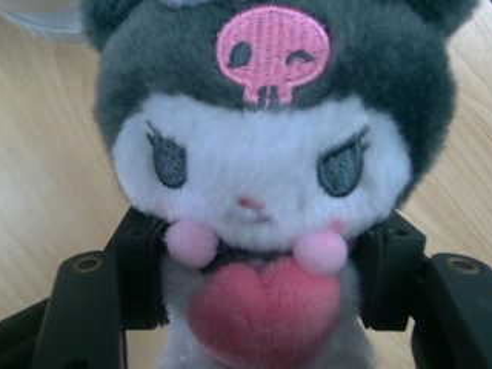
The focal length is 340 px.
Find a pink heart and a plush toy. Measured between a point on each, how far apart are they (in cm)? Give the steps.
Pink heart: at (262, 314), depth ≈ 6.8 cm
Plush toy: at (274, 111), depth ≈ 6.3 cm
Offset across the image ≈ 4.0 cm
Depth offset = 6.8 - 6.3 = 0.5 cm
Distance = sqrt(offset across the image^2 + depth offset^2) = sqrt(4.0^2 + 0.5^2) = 4.0 cm
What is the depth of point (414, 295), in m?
0.073
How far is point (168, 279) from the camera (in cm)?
7.8
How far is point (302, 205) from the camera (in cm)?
6.9
